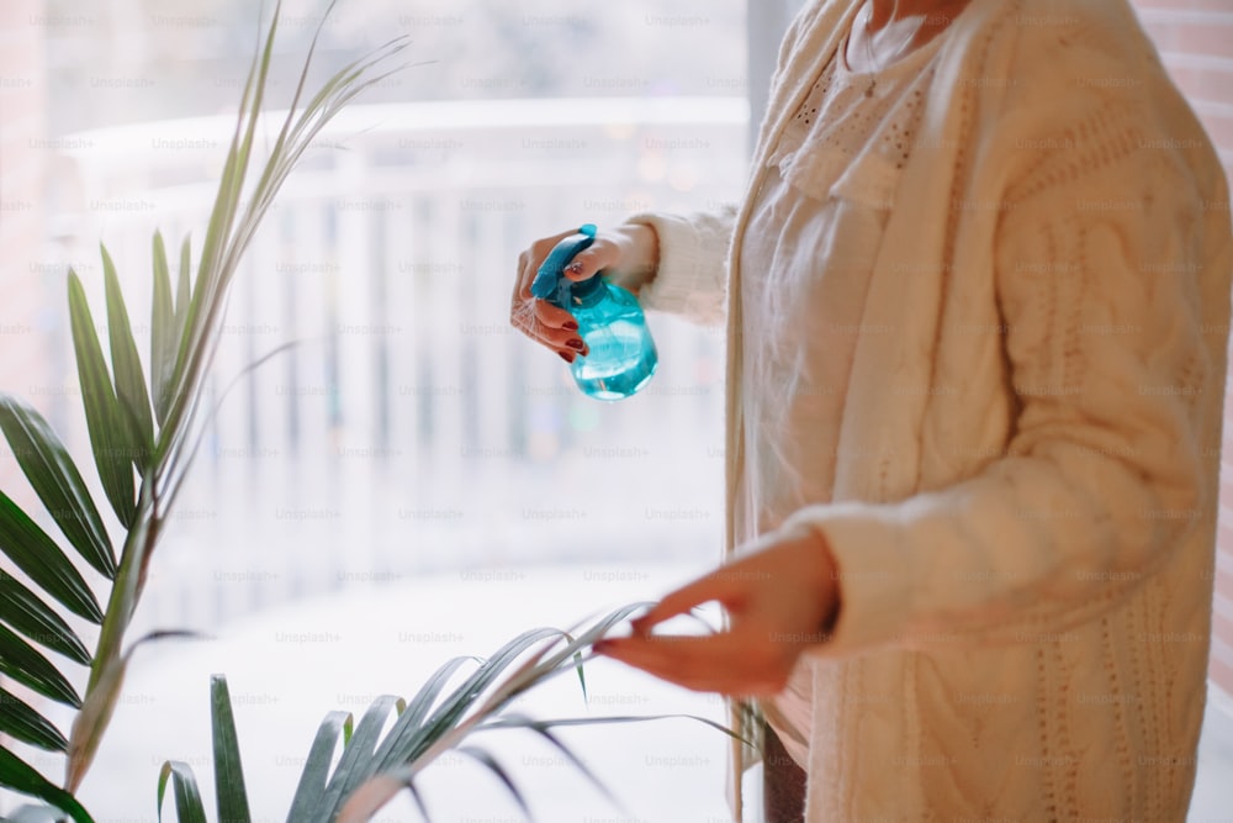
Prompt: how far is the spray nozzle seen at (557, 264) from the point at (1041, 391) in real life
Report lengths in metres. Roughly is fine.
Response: 0.5

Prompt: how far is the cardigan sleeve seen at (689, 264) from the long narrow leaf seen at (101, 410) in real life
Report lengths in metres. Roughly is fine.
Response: 0.5

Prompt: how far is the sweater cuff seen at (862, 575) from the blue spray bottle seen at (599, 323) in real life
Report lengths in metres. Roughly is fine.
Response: 0.5

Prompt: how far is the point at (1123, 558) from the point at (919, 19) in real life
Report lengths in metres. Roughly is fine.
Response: 0.4

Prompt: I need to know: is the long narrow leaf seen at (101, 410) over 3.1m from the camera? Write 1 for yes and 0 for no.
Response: 0

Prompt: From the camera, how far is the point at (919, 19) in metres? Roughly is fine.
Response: 1.2

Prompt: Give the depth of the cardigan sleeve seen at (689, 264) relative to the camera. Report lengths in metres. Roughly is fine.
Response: 1.5

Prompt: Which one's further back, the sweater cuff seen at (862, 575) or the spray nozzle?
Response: spray nozzle

